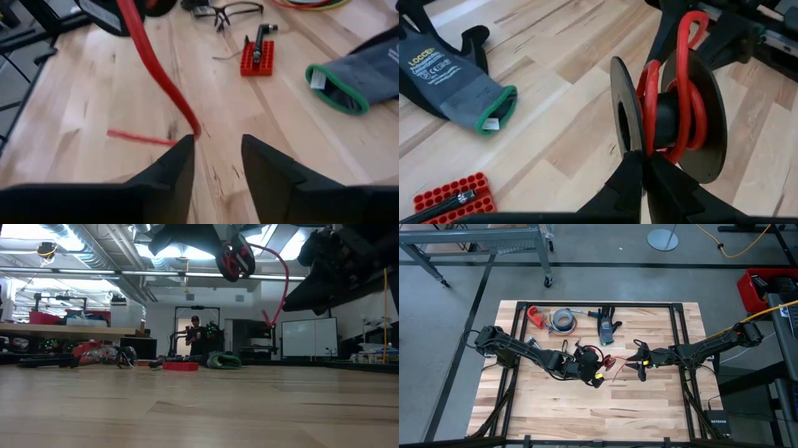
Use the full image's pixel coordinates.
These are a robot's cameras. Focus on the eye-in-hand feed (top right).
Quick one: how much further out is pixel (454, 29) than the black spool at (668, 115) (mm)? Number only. 276
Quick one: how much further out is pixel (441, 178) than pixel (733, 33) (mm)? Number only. 85
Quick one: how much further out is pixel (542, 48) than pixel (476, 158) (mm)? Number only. 104
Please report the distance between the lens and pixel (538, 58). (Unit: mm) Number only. 385
